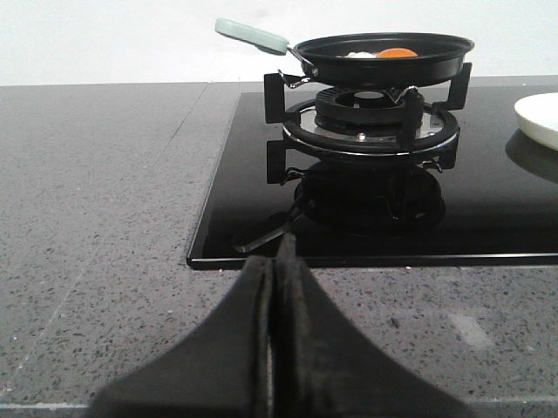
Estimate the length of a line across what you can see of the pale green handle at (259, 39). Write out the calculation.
True size ≈ 6.4 cm
Opposite edges: (215, 22), (288, 50)
Size in pixels = sqrt((288 - 215)^2 + (50 - 22)^2) = 78 px
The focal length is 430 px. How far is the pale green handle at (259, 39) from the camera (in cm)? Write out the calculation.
Distance from the camera = focal length * true size / size in pixels = 430 * 6.4 / 78 = 35.3 cm
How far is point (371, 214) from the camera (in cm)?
28.8
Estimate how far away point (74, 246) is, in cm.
27.0
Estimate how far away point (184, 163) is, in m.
0.392
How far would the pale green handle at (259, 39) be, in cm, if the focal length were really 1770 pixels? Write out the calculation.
Distance from the camera = focal length * true size / size in pixels = 1770 * 6.4 / 78 = 145.2 cm
